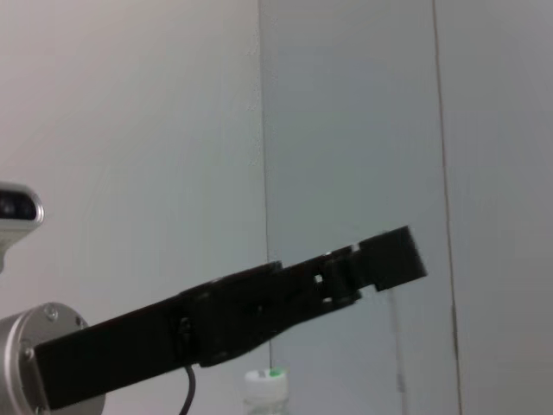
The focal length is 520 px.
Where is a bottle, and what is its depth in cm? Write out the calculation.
Location: (263, 392)
Endpoints: (244, 391), (289, 391)
Apparent span = 289 − 244 = 45 px
Actual span ≈ 3.3 cm
Distance from the camera = focal length × actual span / apparent span = 520 × 3.3 / 45 = 38.1 cm
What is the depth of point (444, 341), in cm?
54.6
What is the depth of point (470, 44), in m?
0.518
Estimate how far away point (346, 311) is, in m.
0.695
